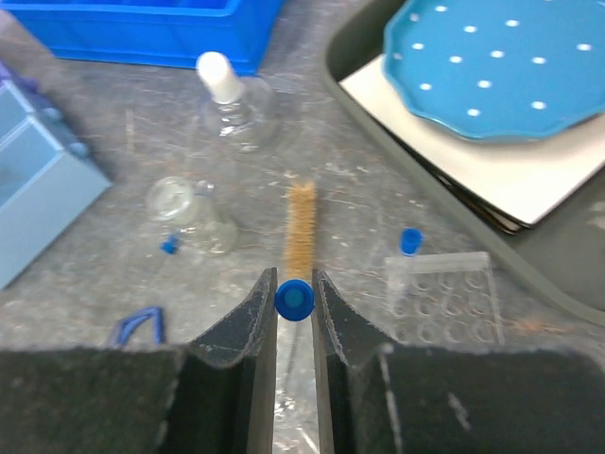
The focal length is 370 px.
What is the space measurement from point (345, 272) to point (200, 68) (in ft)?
0.709

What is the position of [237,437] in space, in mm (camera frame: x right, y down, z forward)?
(-10, 34, 59)

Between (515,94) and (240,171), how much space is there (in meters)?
0.259

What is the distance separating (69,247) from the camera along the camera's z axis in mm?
403

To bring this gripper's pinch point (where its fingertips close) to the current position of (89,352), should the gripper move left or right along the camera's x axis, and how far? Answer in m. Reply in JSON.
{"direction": "left", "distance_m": 0.018}

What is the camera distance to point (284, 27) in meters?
0.455

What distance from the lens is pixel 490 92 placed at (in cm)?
30.2

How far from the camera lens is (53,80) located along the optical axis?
0.519m

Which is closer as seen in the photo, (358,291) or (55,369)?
(55,369)

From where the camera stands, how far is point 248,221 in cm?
36.6

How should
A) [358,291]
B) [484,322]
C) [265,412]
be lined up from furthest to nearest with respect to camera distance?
[358,291], [484,322], [265,412]

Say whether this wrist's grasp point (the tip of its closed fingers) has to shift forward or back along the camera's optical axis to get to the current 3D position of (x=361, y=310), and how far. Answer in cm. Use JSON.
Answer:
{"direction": "forward", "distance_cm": 16.2}

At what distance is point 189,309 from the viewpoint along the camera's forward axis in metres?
0.345

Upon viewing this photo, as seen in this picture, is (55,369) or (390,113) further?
(390,113)

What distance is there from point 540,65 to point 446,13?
0.331ft

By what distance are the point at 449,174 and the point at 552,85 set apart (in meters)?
0.103

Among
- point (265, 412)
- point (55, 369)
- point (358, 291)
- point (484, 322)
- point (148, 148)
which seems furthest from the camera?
point (148, 148)

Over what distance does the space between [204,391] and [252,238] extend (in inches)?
12.55

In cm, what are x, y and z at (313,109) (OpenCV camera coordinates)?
(1.4, -12.8, 40.0)

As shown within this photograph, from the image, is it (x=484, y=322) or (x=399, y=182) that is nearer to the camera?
(x=484, y=322)

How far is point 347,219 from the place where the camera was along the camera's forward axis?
34.4 cm

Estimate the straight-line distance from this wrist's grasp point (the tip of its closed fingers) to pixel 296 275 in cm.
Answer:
17.1

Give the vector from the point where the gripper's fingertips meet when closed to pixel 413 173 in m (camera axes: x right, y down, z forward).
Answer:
(0.087, -0.062, 0.130)

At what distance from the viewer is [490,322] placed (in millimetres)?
265

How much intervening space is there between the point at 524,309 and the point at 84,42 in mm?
581

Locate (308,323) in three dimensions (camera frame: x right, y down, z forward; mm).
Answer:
(7, 81, 317)

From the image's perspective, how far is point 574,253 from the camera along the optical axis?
0.288 m
